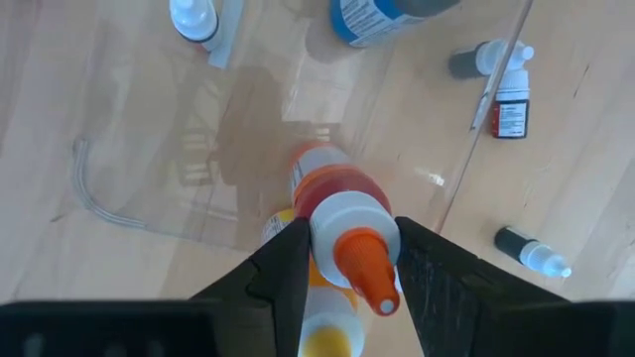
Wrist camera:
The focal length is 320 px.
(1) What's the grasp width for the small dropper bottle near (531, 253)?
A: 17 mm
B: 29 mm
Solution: A
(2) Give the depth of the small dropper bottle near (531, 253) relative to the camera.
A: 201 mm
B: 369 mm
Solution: A
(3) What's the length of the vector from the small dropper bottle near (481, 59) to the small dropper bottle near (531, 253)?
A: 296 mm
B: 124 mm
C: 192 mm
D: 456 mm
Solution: B
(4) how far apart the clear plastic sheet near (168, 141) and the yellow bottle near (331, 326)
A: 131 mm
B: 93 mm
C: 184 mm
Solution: A
